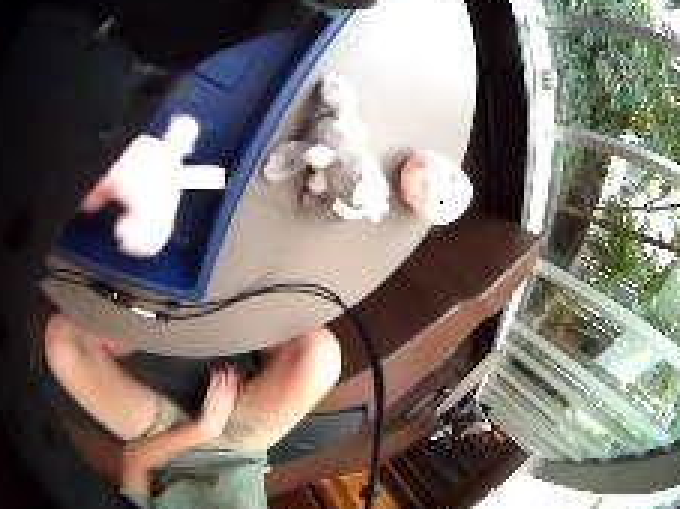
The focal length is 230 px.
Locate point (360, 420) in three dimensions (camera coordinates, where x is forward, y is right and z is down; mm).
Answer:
(967, 78, 816)

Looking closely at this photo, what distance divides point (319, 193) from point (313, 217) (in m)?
0.06

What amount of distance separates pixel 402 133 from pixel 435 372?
3.01m

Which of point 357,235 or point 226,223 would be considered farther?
point 357,235

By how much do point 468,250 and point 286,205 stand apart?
1015 millimetres

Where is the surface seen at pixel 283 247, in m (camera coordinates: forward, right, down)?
(0.347, -0.088, -0.011)

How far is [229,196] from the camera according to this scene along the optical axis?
194 mm

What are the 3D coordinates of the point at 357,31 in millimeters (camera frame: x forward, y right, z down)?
(220, 14, -305)

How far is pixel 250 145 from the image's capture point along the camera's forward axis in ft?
0.59

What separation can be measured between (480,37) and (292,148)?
46.89 inches

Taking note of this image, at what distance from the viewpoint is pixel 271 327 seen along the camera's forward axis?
16.37 inches

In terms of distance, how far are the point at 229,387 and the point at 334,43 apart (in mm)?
721

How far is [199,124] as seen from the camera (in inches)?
8.41

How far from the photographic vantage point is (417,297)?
92.8 cm

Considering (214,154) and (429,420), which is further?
(429,420)

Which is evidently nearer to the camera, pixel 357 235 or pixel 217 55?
pixel 217 55

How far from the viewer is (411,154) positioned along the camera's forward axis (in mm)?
351

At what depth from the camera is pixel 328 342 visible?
0.47 m

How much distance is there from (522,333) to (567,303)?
803 mm

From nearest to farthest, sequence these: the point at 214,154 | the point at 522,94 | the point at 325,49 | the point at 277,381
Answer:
the point at 325,49 < the point at 214,154 < the point at 277,381 < the point at 522,94

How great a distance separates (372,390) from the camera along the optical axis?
0.86 m

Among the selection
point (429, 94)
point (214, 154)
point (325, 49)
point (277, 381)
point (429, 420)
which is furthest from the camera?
point (429, 420)

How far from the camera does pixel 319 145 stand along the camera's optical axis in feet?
0.80
